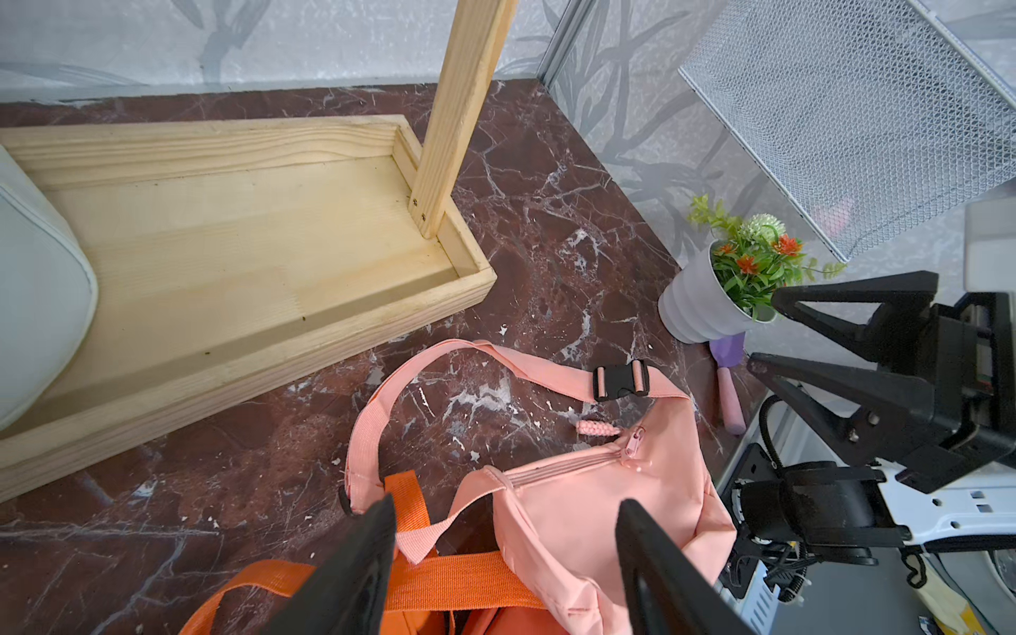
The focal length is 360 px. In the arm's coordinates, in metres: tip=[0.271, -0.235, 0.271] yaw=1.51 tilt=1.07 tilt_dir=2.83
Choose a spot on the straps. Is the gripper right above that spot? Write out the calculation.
Straps: pixel (477, 486)
Where the gripper would land: (378, 537)
Error right in the picture: about 0.050 m
Error up in the picture: about 0.028 m
Picture right, in the arm's axes = (cos(yaw), sin(yaw)) = (cos(1.51), sin(1.51)) = (0.061, 0.998)
Picture up, in the arm's axes = (-sin(yaw), cos(yaw)) = (-0.998, 0.061)
Move = error right * picture right + error up * picture up = 0.050 * (0.061, 0.998) + 0.028 * (-0.998, 0.061) = (-0.025, 0.052) m
New position = tip + move = (0.271, -0.235) + (-0.025, 0.052) = (0.246, -0.183) m
Distance to move = sqrt((-0.025)^2 + 0.052^2) = 0.058 m
Lined up (within 0.02 m)? 0.058 >= 0.02, so no
